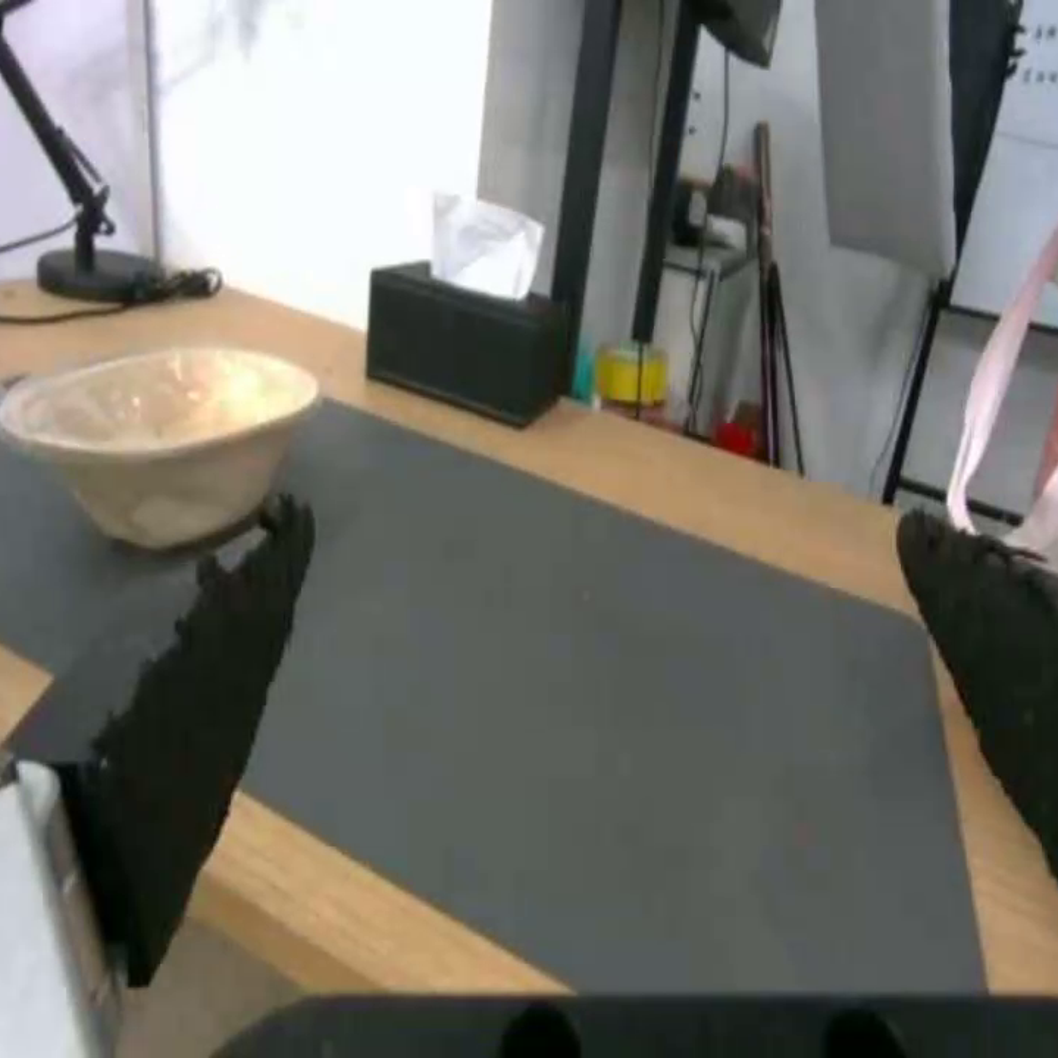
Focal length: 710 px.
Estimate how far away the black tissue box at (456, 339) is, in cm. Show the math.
Physical size: about 24.0 cm
Edge pixels: (369, 313), (570, 373)
Size in pixels = sqrt((570 - 369)^2 + (373 - 313)^2) = 210 px
Depth = focal length * physical size / size in pixels = 710 * 24.0 / 210 = 81.1 cm
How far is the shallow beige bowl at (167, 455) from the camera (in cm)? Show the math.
Physical size: about 13.7 cm
Edge pixels: (146, 354), (186, 541)
Size in pixels = sqrt((186 - 146)^2 + (541 - 354)^2) = 191 px
Depth = focal length * physical size / size in pixels = 710 * 13.7 / 191 = 50.9 cm
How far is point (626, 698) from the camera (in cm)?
43.3
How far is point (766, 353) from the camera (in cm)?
282.2
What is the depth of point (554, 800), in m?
0.360
